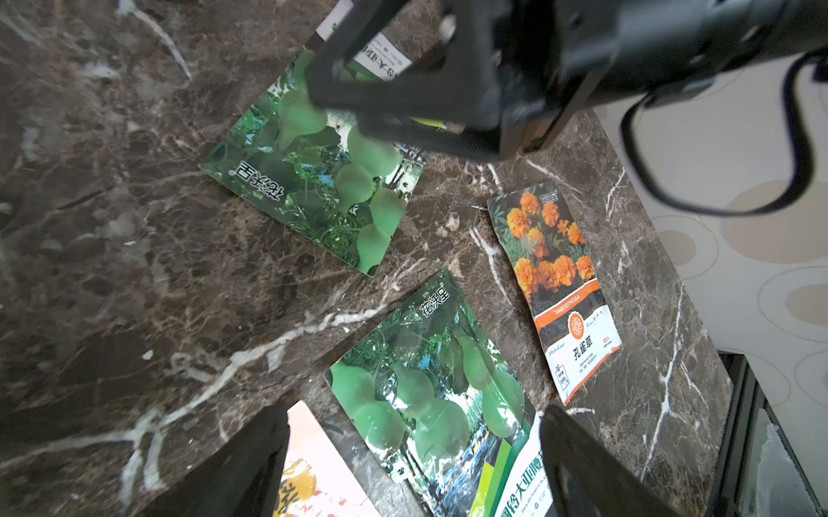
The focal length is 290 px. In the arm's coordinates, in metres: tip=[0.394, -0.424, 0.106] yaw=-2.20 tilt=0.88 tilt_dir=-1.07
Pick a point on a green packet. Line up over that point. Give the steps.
Green packet: at (429, 393)
Going straight down, the gripper lands at: (344, 393)
Error right in the picture ≈ 0.057 m
Error up in the picture ≈ -0.003 m
Picture right, in the arm's axes = (cos(yaw), sin(yaw)) = (cos(-2.20), sin(-2.20)) = (-0.589, -0.808)
Picture up, in the arm's axes = (-sin(yaw), cos(yaw)) = (0.808, -0.589)
Move = error right × picture right + error up × picture up = 0.057 × (-0.589, -0.808) + (-0.003) × (0.808, -0.589) = (-0.036, -0.044) m
New position = tip + move = (0.394, -0.424) + (-0.036, -0.044) = (0.358, -0.468) m
Distance to move = √((-0.036)² + (-0.044)²) = 0.057 m
Already lined up (within 0.02 m)? 0.057 ≥ 0.02, so no
